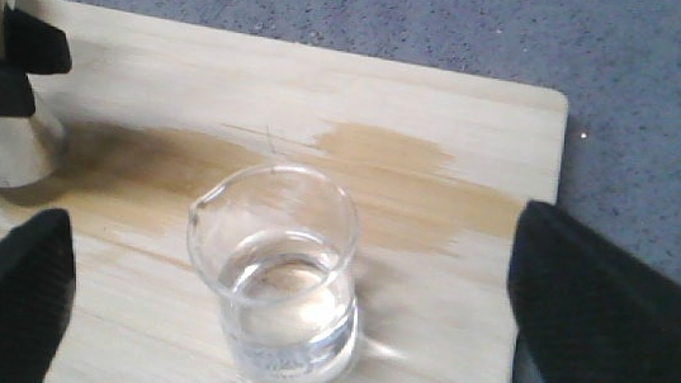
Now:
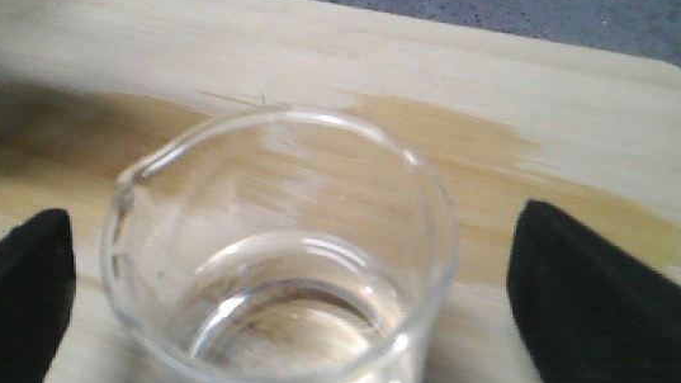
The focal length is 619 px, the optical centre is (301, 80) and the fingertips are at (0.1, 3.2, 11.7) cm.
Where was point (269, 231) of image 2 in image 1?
[269, 228]
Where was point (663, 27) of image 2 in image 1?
[570, 52]
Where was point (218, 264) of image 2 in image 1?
[243, 247]
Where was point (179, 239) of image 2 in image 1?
[222, 235]
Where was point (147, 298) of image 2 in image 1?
[209, 267]
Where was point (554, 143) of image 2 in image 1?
[463, 155]
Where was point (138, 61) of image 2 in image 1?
[178, 101]
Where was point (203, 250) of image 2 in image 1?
[234, 240]
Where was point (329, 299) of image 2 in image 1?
[306, 264]
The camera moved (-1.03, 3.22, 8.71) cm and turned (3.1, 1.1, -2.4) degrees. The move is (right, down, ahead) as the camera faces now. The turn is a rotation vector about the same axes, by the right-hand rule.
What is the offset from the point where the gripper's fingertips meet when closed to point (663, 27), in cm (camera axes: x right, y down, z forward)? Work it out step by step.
In image 1: (570, 52)
Lens distortion: small
Without the rotation = (570, 52) rotated by (-3.1, -1.1, 2.4) degrees = (556, 97)
Parallax in x = 556 - 663 = -107 px
Pixels from centre = 556 - 301 = 255 px
Depth = (focal length * move right - pixels from centre * move ahead) / parallax = (619 * (-1.03) - 255 * 8.71) / (-107) = (-637.57 - 2221.05) / (-107) = -2858.62 / (-107) = 26.7 cm
Right of the camera: about 15.4 cm
Down from the camera: about -2.3 cm
From the fingertips = (right, down, depth) - fingertips = (15.4, -2.3, 26.7) - (0.1, 3.2, 11.7) = (15.3, -5.5, 15.0) cm
Between the fingers? no
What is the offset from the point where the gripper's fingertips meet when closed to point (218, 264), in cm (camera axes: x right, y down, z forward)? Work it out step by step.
In image 1: (243, 247)
Lens distortion: small
Without the rotation = (243, 247) rotated by (-3.1, -1.1, 2.4) degrees = (222, 281)
Parallax in y = 281 - 264 = 17 px
Pixels from centre = 281 - 80 = 201 px
Depth = (focal length * move down - pixels from centre * move ahead) / parallax = (619 * 3.22 - 201 * 8.71) / 17 = (1993.18 - 1750.71) / 17 = 242.47 / 17 = 14.3 cm
Right of the camera = (x - centre x) * depth / focal length = (218 - 301) * 14.3 / 619 = -1.9 cm
Down from the camera = (y - centre y) * depth / focal length = (264 - 80) * 14.3 / 619 = 4.3 cm
From the fingertips = (right, down, depth) - fingertips = (-1.9, 4.3, 14.3) - (0.1, 3.2, 11.7) = (-2.0, 1.1, 2.6) cm
Between the fingers? no
